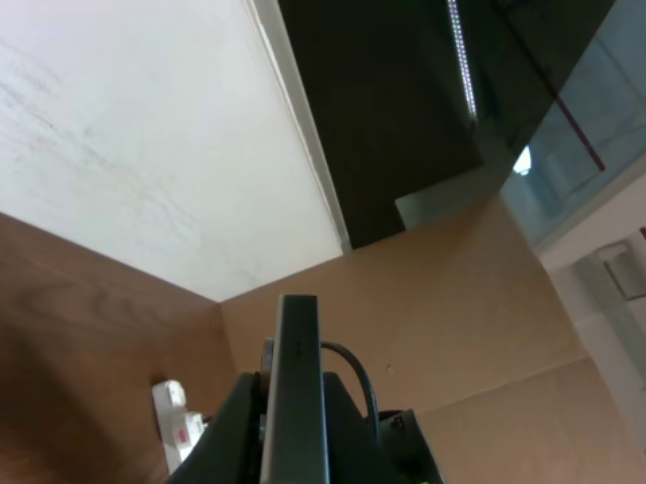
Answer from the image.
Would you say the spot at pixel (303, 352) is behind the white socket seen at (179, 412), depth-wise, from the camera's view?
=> No.
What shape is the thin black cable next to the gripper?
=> It bends in a curved arc.
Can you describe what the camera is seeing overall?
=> The view is tilted, with a dark gripper at the bottom in front of brown and tan surfaces. A white panel with faint grey veins and a glossy black panel showing reflections are above, and a small white object with a bit of red is at the lower left.
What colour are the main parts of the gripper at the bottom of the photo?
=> They are black or very dark grey.
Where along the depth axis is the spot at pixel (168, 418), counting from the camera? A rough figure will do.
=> Seen from the camera, the spot at pixel (168, 418) lies at a depth of 65 centimeters.
